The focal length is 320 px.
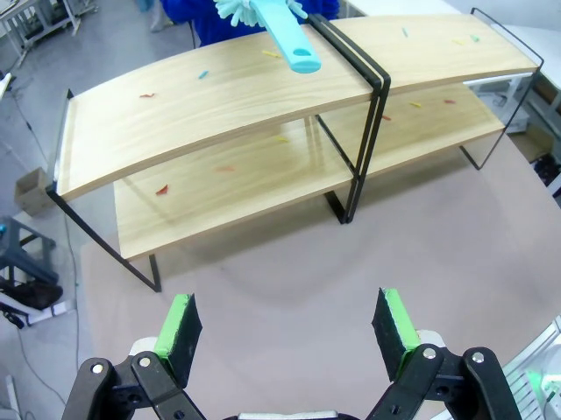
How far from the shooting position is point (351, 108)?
59.6 centimetres

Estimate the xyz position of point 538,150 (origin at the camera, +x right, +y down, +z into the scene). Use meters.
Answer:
(1.814, -0.463, 1.717)

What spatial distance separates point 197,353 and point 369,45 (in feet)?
1.924

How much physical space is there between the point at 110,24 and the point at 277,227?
4030 mm

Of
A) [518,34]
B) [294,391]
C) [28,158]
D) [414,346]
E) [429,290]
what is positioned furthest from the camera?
[28,158]

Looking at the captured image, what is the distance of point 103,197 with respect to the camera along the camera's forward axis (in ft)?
5.742

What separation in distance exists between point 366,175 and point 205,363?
437mm

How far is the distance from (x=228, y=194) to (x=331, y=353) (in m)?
0.332

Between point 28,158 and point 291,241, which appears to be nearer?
point 291,241

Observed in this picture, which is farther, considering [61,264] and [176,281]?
[61,264]

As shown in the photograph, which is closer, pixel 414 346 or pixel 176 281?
pixel 414 346

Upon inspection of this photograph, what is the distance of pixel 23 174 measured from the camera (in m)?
1.876

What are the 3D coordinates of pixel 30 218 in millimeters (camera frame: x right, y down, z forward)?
(-1729, 16, 1688)

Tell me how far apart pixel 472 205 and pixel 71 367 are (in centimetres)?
183.3

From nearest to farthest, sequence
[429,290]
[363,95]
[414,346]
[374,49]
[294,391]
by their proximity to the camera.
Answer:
[414,346]
[363,95]
[374,49]
[294,391]
[429,290]

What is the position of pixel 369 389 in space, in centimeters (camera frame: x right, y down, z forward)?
(15.2, 30.9, 49.5)

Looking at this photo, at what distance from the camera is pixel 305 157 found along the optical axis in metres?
0.539

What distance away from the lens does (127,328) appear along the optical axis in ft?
1.818

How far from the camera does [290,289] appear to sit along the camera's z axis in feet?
1.938

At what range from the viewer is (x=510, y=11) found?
1.428 meters

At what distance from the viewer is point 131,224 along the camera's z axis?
48.4cm

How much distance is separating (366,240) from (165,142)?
0.447 meters

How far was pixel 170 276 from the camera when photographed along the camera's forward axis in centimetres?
60.7
